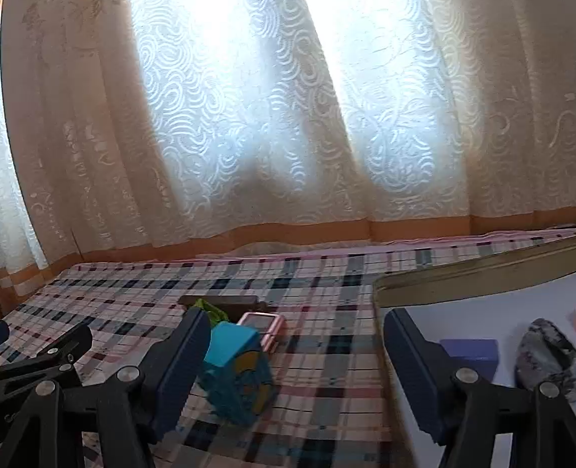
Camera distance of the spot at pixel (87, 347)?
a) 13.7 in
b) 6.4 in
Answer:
b
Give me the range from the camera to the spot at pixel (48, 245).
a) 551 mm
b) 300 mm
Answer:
a
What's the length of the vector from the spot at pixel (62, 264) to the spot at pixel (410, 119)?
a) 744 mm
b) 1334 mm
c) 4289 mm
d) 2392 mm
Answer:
a
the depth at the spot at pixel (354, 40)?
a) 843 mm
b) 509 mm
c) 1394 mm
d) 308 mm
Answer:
d
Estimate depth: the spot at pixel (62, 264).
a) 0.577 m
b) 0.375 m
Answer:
a
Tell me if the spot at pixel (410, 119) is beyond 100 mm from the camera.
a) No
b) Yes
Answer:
b
